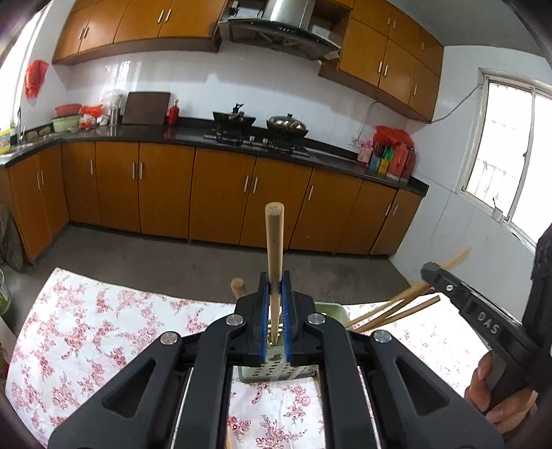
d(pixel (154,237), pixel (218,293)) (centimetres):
71
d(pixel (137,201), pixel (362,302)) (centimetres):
169
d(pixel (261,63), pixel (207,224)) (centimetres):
134
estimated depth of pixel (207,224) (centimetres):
140
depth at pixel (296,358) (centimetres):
7
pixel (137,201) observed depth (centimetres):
120
